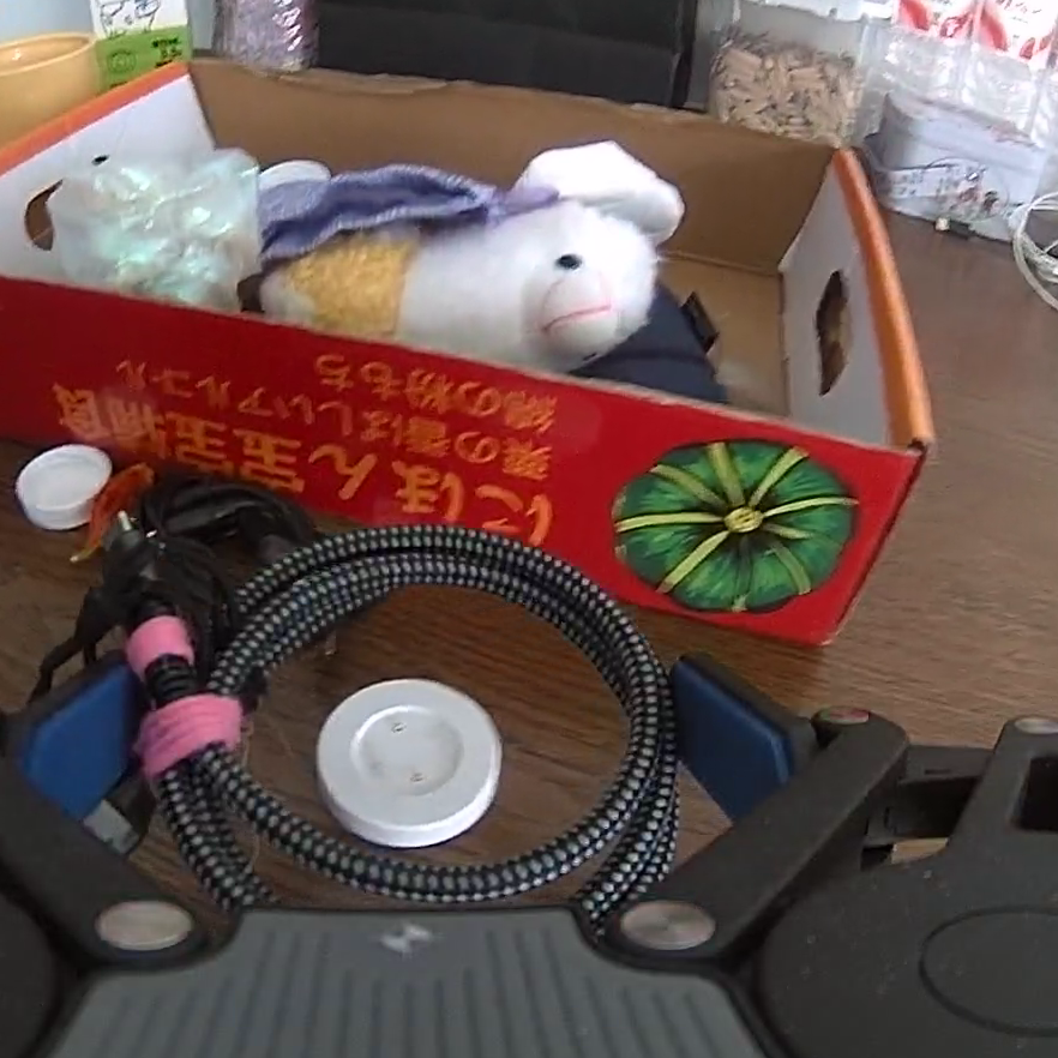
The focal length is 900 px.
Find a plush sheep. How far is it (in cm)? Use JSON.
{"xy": [529, 283], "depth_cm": 24.3}
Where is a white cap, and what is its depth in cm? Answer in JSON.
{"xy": [64, 488], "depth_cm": 25.6}
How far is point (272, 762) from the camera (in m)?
0.197
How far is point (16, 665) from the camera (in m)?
0.214
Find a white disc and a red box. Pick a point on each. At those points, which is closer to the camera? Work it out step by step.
White disc: pixel (412, 767), depth ≈ 18.7 cm
Red box: pixel (409, 427), depth ≈ 21.9 cm
Comparison: 18.7 < 21.9
Closer to the camera: white disc
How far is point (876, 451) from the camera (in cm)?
17.9
